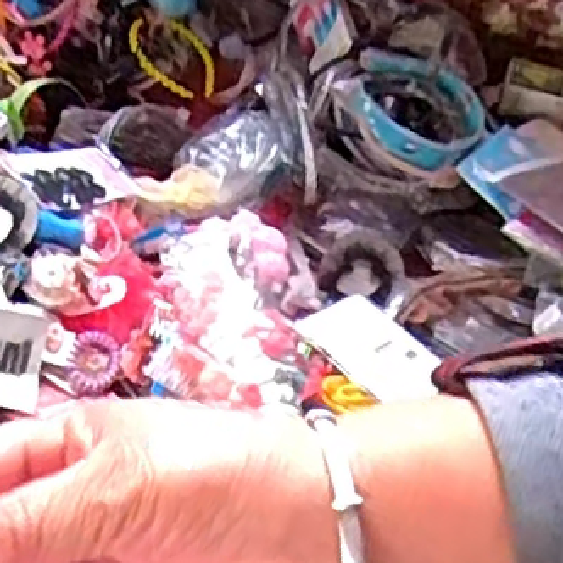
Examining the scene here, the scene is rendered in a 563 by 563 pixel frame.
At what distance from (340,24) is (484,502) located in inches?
40.03

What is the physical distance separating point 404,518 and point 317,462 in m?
0.03

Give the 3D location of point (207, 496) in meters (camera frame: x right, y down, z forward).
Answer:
(-0.020, 0.058, 0.263)

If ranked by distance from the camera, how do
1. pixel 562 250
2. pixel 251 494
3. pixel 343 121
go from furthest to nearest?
1. pixel 343 121
2. pixel 562 250
3. pixel 251 494

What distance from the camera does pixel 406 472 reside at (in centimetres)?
27.2

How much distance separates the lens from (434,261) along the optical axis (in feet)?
3.37

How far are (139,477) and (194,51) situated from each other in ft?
3.70

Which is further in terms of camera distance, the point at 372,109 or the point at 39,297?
the point at 372,109

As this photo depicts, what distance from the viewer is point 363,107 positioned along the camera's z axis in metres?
1.03

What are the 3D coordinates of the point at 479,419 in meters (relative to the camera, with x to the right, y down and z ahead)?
(0.057, 0.040, 0.284)

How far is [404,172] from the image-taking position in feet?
3.49

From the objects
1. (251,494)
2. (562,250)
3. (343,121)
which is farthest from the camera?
(343,121)

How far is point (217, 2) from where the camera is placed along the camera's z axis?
1433mm

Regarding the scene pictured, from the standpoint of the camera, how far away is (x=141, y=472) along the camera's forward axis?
0.867 feet

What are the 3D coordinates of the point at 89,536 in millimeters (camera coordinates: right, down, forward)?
(-51, 68, 259)

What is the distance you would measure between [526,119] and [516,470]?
995mm

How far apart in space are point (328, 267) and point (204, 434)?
820mm

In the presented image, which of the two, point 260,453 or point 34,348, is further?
point 34,348

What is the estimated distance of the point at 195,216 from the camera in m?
1.02

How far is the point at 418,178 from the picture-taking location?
106.4 centimetres

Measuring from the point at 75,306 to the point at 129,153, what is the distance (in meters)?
0.33

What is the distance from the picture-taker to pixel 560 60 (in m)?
1.37

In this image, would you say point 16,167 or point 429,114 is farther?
point 429,114
